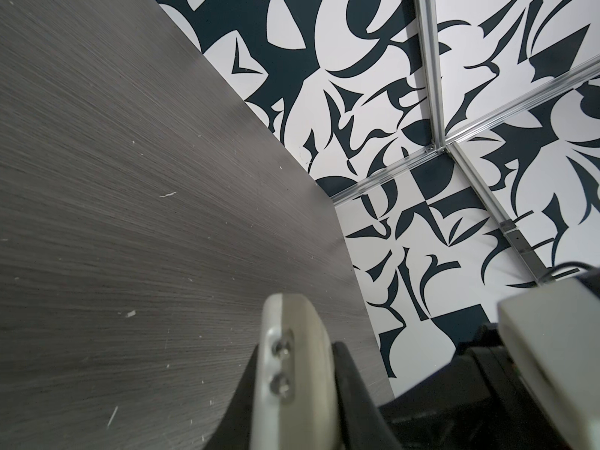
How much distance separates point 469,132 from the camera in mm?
828

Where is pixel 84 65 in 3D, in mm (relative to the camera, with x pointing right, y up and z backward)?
(-201, 139, -228)

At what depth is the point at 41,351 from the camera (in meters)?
0.140

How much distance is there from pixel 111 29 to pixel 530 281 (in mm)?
955

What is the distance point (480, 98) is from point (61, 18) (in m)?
0.945

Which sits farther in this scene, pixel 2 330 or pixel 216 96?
pixel 216 96

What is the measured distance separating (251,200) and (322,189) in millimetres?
558

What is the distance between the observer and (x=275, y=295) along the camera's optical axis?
7.8cm

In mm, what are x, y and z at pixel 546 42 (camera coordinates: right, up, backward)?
(641, 444, -639)

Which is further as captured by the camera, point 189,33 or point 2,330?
point 189,33

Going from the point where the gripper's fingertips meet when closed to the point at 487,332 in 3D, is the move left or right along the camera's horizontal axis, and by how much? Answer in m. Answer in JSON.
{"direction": "right", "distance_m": 0.101}

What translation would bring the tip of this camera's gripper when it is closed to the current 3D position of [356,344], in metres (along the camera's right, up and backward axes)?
(0.131, -0.204, -0.485)

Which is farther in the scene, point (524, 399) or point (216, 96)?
point (216, 96)

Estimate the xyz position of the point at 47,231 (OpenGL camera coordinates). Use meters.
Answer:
(-0.162, -0.004, -0.160)

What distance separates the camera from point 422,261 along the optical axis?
0.796m

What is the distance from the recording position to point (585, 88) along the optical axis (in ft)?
2.370

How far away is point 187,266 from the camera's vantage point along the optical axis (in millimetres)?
247

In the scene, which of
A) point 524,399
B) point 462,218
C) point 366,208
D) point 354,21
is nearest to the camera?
point 524,399

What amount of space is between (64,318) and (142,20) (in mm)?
369

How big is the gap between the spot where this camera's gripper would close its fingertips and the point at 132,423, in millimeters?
144

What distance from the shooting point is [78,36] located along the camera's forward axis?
9.16 inches

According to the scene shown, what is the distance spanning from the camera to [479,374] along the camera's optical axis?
12.2 centimetres

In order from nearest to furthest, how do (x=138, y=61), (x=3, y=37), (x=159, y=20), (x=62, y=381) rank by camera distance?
(x=62, y=381)
(x=3, y=37)
(x=138, y=61)
(x=159, y=20)

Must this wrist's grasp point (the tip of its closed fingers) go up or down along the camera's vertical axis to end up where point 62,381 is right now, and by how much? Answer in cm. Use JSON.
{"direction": "down", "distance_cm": 3.4}

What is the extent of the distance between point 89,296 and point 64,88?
6.45 inches

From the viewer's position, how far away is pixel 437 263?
0.774 m

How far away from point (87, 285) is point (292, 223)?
1.258ft
